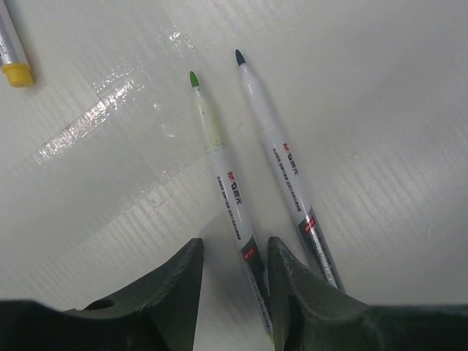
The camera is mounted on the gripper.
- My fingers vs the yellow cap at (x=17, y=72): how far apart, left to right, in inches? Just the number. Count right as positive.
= -3.7
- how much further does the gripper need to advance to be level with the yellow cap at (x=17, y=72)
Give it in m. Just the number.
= 0.046
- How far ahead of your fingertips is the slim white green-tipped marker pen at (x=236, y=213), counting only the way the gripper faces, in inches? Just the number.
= 0.3
